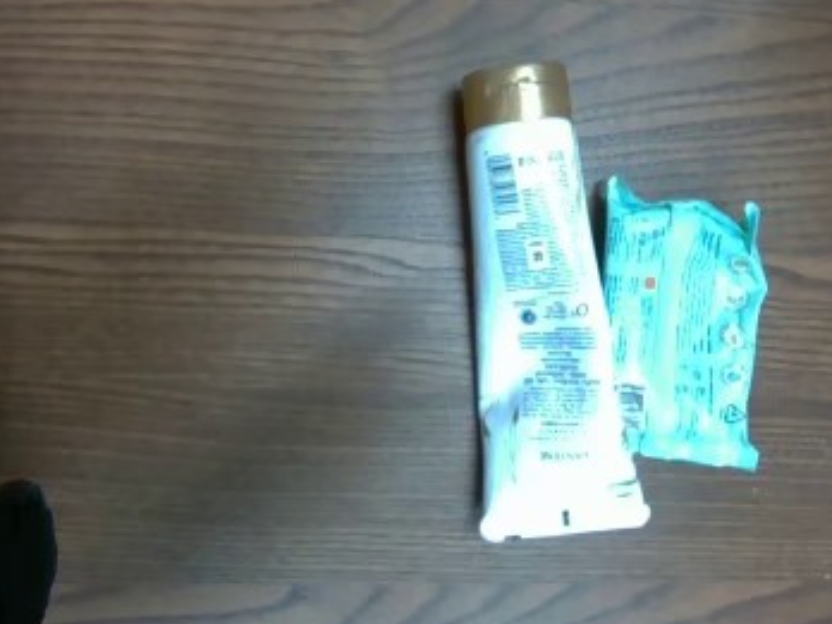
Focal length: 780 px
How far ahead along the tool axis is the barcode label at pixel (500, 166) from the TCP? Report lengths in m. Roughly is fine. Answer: approximately 0.24 m
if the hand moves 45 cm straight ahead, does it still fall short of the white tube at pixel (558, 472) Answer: nope
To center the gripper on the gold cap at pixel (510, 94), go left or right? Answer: right
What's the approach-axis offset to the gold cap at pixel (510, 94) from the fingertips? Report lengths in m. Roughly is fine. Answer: approximately 0.26 m
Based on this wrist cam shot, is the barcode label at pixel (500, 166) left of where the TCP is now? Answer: nope
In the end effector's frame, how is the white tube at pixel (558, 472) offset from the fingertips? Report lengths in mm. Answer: 49 mm right; 164 mm down; 192 mm forward
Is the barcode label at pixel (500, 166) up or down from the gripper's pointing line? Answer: down
